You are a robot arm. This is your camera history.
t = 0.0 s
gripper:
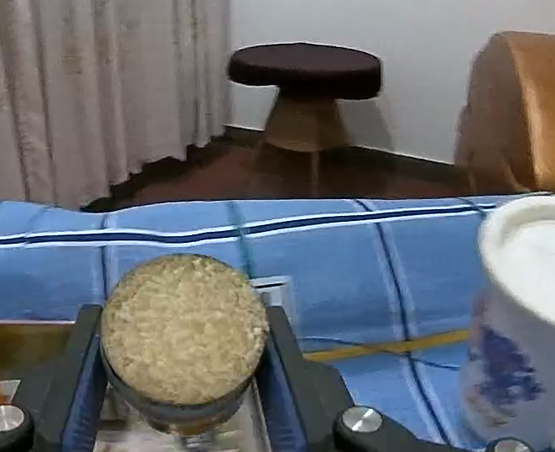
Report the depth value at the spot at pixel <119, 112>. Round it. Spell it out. one hundred seventy-eight centimetres
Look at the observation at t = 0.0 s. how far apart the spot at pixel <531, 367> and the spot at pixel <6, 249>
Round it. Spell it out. twenty-seven centimetres
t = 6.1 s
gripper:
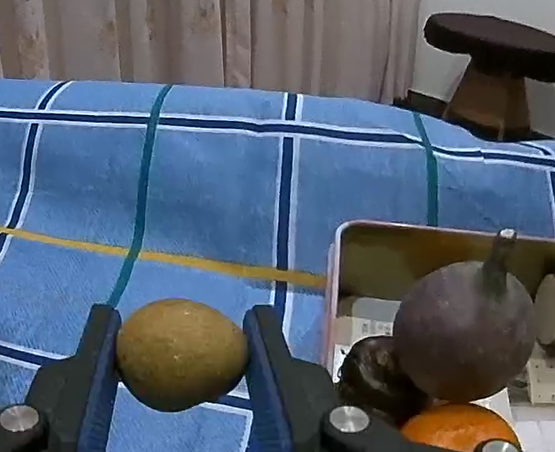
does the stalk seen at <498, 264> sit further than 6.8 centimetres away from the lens yes
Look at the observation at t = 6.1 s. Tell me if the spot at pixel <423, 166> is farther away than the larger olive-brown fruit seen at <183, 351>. yes
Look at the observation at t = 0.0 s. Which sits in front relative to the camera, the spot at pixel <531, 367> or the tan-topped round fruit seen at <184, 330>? the tan-topped round fruit seen at <184, 330>
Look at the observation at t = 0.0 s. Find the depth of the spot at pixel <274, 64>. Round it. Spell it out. one hundred eighty-four centimetres
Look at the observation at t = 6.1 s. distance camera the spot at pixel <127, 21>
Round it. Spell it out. one hundred fourteen centimetres
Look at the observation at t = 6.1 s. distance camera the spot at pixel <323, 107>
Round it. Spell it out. twenty-nine centimetres
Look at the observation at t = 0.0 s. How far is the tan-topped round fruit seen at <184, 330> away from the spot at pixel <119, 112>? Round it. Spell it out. one hundred eighty-two centimetres
